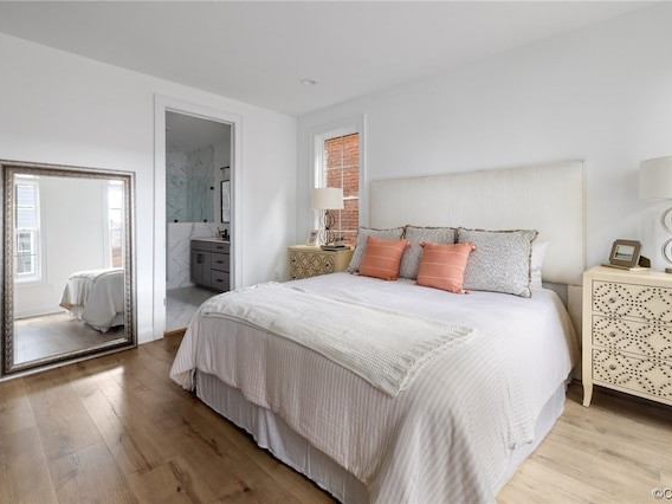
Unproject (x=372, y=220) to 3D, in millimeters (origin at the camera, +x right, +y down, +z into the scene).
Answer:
(386, -335, 3739)

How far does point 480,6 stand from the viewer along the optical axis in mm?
2229

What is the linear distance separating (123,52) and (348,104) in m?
2.16

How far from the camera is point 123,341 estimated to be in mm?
3266

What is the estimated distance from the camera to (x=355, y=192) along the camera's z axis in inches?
161

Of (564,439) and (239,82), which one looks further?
(239,82)

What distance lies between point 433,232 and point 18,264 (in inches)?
128

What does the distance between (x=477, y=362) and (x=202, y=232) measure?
5.99 m

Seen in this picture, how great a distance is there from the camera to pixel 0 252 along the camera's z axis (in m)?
2.61

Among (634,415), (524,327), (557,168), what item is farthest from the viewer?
(557,168)

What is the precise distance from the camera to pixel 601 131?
7.84 ft

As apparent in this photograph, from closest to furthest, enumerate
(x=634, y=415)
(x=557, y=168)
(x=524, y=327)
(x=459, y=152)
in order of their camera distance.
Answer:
1. (x=524, y=327)
2. (x=634, y=415)
3. (x=557, y=168)
4. (x=459, y=152)

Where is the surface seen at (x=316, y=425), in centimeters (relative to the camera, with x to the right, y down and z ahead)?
(-8, 69, 140)

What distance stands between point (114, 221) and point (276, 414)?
2.50m

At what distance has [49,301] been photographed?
114 inches

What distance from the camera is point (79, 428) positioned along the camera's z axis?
2.00m

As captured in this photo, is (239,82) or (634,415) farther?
(239,82)

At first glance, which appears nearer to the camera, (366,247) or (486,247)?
(486,247)

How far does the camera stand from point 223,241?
540 cm

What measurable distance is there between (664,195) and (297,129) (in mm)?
3815

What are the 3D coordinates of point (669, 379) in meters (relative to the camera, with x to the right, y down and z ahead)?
(1.77, 0.68, 1.84)

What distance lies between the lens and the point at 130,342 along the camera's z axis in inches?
130

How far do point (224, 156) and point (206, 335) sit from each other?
4.86m
